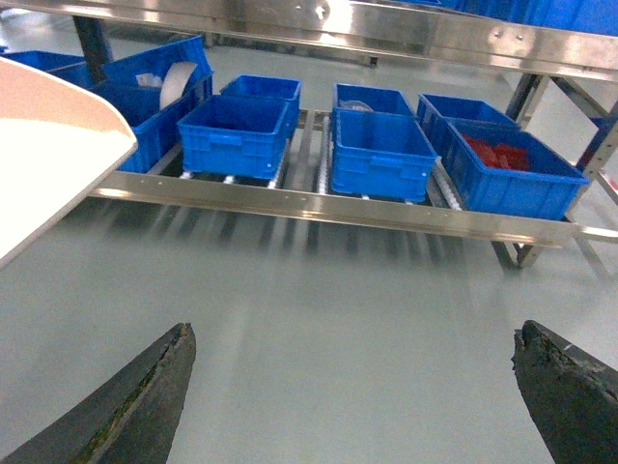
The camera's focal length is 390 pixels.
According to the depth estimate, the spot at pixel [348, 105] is 1.74 m from the camera.
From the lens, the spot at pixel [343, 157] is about 1.25 m away.
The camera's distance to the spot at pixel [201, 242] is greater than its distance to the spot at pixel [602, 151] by 0.33 m.
